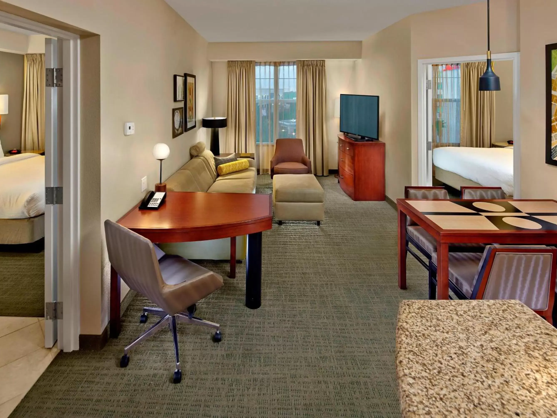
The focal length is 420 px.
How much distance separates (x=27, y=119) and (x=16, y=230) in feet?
8.98

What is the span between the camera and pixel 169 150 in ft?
13.2

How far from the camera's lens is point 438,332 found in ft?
3.84

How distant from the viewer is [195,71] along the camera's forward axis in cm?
640

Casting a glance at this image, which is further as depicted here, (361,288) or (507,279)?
(361,288)

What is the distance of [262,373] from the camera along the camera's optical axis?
2.36 m

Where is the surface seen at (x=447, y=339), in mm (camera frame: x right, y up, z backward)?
(455, -350, -1128)

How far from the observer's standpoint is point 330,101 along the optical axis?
882 centimetres

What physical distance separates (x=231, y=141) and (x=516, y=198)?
603 cm

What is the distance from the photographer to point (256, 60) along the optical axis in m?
8.53

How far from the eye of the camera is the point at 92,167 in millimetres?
2559

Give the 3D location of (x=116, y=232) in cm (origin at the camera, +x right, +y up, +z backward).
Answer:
(-87, -13, -231)

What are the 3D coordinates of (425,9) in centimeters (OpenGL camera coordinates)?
(166, 224, -473)

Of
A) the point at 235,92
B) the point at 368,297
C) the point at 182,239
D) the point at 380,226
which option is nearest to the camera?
the point at 182,239

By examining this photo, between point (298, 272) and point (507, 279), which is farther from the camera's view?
point (298, 272)

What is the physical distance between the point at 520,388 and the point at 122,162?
2.71m

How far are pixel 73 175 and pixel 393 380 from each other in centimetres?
215

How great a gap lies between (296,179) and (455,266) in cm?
340

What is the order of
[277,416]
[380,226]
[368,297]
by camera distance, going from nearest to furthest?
[277,416] → [368,297] → [380,226]

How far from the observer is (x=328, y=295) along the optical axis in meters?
3.38

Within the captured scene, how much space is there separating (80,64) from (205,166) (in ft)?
11.2

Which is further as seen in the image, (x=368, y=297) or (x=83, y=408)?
(x=368, y=297)

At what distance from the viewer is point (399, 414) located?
2005 mm
